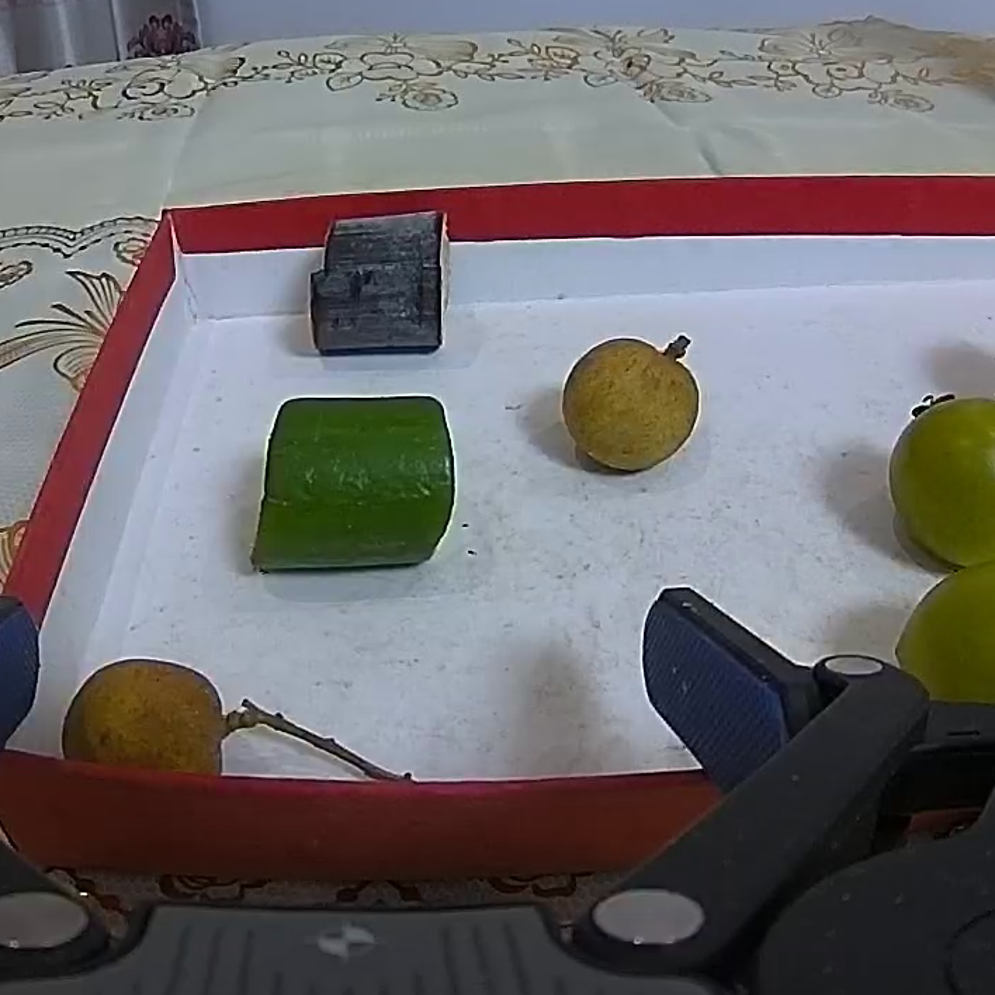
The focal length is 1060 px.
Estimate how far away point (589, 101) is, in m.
0.46
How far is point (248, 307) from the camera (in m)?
0.30
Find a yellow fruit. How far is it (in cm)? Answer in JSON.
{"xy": [628, 397], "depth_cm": 21.9}
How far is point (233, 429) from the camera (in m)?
0.26
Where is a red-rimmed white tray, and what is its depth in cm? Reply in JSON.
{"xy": [534, 669], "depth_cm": 18.6}
